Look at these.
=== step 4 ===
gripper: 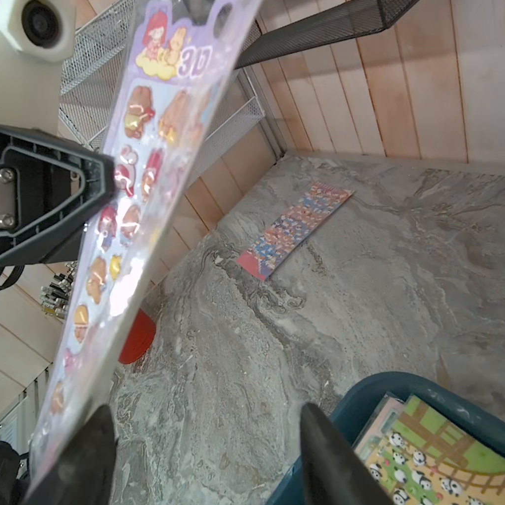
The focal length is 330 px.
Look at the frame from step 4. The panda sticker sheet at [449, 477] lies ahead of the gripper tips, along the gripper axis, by 84 mm.
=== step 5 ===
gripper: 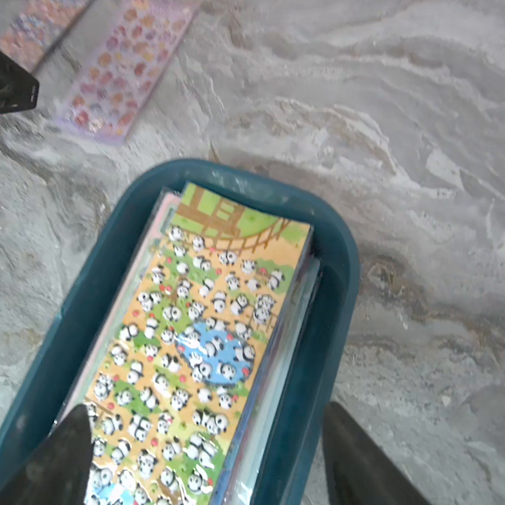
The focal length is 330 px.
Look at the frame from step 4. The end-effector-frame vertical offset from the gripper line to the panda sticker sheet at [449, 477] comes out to 171 mm down.
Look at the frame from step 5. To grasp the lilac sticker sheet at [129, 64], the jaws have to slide left.
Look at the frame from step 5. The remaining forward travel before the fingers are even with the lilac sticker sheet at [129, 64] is 368 mm.
